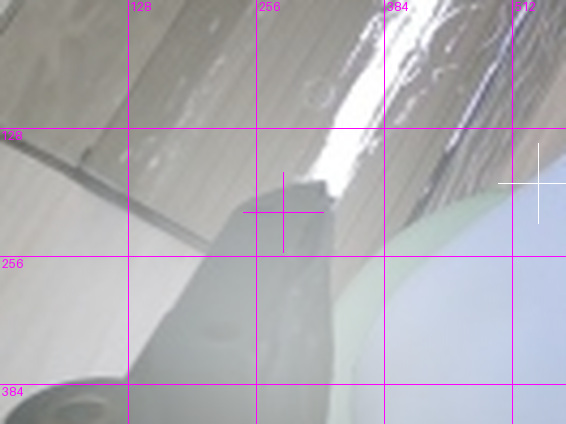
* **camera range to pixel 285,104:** 37.0 cm
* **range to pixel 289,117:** 36.8 cm
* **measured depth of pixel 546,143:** 33.6 cm
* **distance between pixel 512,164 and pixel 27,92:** 17.4 cm
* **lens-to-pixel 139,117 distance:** 38.5 cm
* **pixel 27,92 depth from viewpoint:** 34.3 cm
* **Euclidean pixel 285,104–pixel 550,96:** 10.3 cm
